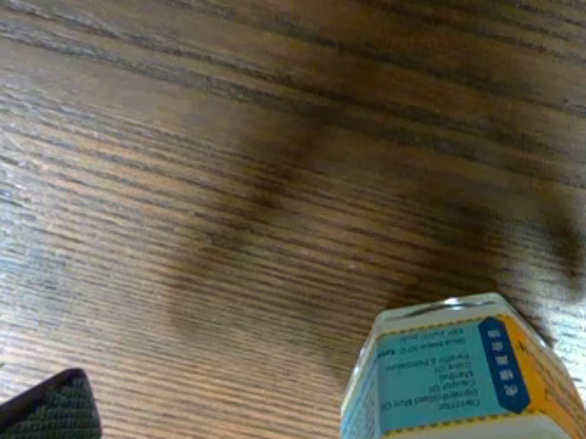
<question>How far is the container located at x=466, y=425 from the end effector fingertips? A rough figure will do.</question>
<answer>2cm</answer>
